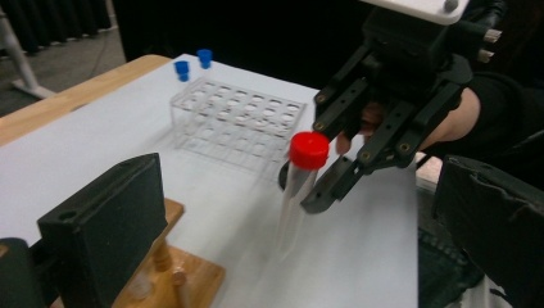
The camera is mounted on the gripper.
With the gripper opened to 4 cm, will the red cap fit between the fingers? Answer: yep
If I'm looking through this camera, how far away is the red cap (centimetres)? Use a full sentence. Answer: The red cap has a depth from the camera of 14.2 cm.
